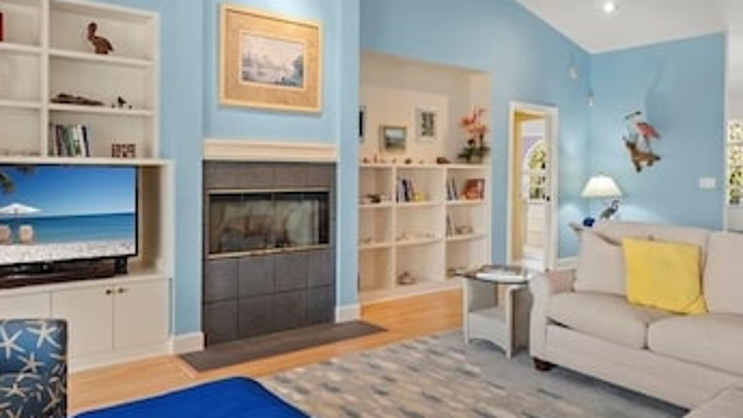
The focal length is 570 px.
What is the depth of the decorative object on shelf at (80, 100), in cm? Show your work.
Edge pixels: (51, 98), (103, 102)
Physical span ~ 34.7 cm
Span in pixels = sqrt((103 - 51)**2 + (102 - 98)**2) = 52 px
Depth = focal length * physical span / span in pixels = 570 * 34.7 / 52 = 380.4 cm
